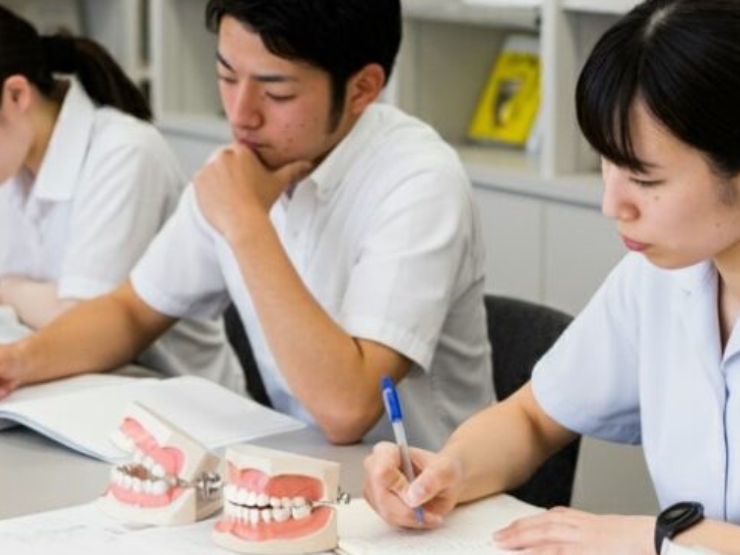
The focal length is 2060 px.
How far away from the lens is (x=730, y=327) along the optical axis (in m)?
1.87

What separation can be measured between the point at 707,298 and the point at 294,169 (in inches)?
29.8

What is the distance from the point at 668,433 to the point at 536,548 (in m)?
0.22

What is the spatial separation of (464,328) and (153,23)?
9.37ft

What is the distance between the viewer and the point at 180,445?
1.90 m

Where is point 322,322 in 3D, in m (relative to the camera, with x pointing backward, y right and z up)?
(-2.30, -0.05, -0.05)

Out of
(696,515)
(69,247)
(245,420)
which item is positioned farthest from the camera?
(69,247)

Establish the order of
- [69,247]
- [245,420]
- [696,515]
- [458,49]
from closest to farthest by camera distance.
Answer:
[696,515]
[245,420]
[69,247]
[458,49]

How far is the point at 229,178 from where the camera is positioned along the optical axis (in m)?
2.44

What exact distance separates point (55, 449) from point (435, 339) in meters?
0.46

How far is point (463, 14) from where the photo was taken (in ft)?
13.5

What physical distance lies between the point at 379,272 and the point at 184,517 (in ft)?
1.81

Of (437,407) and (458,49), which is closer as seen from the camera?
(437,407)

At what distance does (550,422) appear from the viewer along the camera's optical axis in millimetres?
2061

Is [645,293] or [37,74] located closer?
[645,293]

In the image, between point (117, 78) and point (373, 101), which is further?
point (117, 78)

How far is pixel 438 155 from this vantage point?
2.46 meters

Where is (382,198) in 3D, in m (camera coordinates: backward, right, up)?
(-2.44, 0.01, 0.09)

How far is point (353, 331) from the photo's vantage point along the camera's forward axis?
2356mm

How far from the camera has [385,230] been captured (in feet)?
7.88

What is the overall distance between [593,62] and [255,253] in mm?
704

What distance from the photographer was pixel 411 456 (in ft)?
6.25

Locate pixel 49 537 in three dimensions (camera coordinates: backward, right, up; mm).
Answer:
(-1868, -289, -234)
